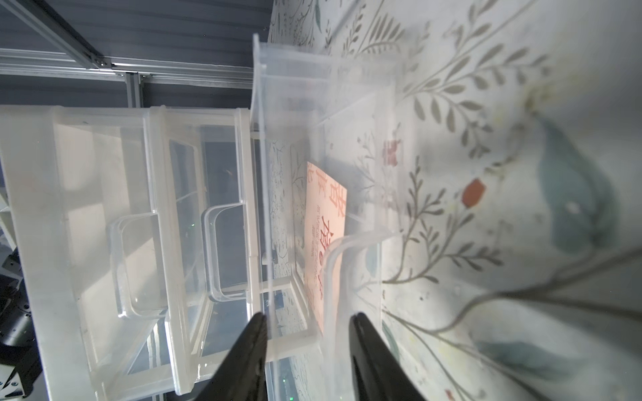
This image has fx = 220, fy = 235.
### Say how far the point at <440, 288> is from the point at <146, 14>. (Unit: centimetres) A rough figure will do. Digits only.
70

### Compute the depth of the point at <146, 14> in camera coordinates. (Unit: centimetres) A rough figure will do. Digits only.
49

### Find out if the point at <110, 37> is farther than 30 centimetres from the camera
yep

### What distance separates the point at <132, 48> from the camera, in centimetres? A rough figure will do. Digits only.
60

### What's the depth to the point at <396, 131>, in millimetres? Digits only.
105

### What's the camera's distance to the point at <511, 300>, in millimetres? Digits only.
64

